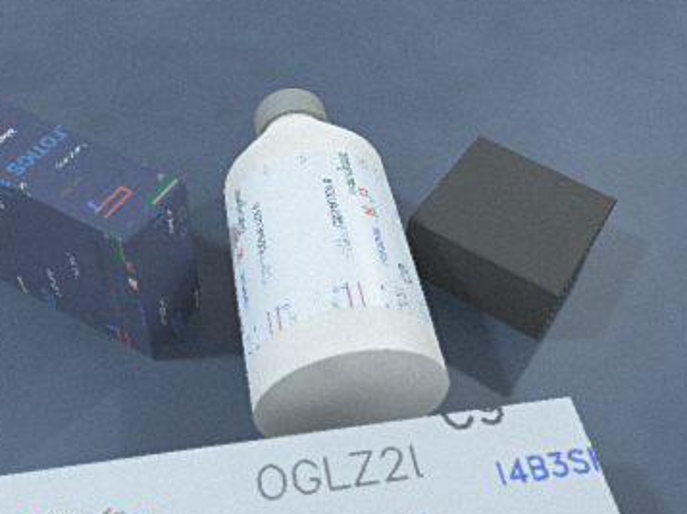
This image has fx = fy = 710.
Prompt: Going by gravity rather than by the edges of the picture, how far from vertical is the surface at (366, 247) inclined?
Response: 73°

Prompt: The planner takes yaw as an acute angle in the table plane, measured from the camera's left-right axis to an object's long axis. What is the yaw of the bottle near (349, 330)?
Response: 79°

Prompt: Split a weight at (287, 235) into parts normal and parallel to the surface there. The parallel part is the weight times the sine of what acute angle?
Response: 28°

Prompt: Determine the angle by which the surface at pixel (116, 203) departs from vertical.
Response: 90°

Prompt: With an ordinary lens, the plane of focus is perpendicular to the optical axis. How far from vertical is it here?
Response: 49°

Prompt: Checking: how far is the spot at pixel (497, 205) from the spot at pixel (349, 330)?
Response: 4.4 inches

